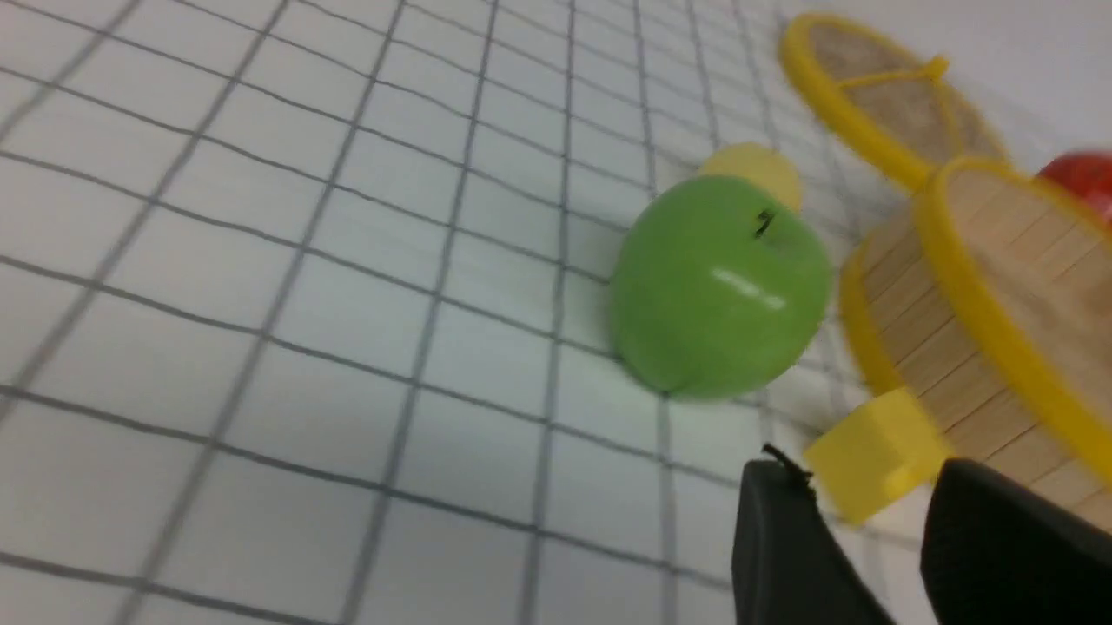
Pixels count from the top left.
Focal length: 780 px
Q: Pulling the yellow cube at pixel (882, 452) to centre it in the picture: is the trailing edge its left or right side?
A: right
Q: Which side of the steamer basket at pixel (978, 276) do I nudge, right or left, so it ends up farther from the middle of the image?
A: left
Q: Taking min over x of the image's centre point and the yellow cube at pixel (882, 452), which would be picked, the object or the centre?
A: the centre
